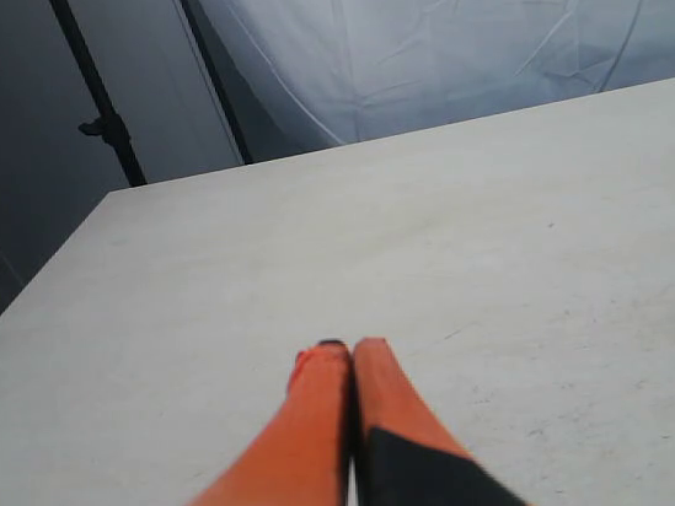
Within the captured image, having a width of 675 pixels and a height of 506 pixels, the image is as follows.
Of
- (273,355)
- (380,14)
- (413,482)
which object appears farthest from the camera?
(380,14)

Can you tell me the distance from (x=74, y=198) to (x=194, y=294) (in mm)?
905

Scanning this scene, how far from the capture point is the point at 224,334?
0.467m

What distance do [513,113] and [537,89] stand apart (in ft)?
0.359

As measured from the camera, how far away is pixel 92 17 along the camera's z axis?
39.98 inches

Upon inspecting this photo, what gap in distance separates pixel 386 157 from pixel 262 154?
329 mm

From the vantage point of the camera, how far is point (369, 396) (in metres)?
0.094

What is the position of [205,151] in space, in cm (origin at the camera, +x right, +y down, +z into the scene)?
(-24.5, -18.9, 112.3)

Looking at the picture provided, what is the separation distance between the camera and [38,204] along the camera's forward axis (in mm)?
1334

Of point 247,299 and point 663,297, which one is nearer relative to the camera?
point 663,297

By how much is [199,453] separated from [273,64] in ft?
1.795

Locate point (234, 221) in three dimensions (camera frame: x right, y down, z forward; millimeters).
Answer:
(-107, -33, 626)

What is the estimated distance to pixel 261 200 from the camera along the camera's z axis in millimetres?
655

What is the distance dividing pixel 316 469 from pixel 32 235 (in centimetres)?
149.4

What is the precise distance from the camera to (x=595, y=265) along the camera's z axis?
42.8 centimetres

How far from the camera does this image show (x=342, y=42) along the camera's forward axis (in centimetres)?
75.4

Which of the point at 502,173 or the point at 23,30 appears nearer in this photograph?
the point at 502,173

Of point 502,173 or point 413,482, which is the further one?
point 502,173

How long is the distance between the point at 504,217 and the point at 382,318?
0.151m

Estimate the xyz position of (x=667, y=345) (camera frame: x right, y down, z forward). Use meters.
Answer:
(0.191, 0.053, 0.355)

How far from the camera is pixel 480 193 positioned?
554mm

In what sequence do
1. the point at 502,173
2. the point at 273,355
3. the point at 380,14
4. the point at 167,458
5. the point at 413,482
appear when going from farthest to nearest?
1. the point at 380,14
2. the point at 502,173
3. the point at 273,355
4. the point at 167,458
5. the point at 413,482

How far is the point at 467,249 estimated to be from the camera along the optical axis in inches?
18.97
